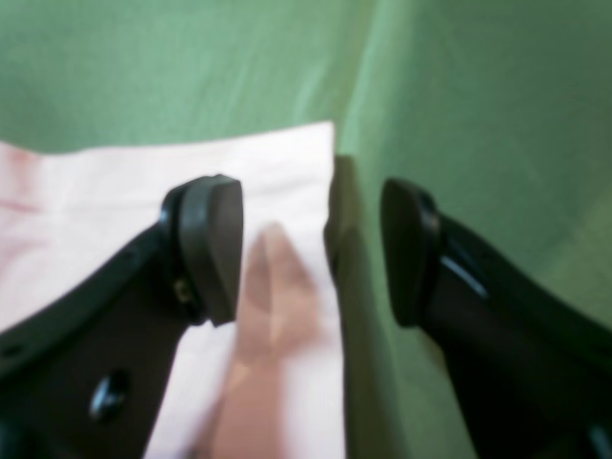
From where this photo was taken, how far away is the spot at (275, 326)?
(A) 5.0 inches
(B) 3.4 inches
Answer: A
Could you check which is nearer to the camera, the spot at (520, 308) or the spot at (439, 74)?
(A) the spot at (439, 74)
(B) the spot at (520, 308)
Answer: B
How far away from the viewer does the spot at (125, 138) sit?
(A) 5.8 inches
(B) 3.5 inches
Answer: A
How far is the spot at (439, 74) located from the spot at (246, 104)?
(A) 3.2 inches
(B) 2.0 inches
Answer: A
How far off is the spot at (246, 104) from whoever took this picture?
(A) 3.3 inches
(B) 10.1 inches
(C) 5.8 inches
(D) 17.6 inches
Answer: C
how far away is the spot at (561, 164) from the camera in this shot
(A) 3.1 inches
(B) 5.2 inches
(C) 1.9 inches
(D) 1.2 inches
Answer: B
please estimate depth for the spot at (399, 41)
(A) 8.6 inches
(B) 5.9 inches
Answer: B
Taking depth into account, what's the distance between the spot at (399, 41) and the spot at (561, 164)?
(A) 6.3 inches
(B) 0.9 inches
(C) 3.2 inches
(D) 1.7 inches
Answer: C
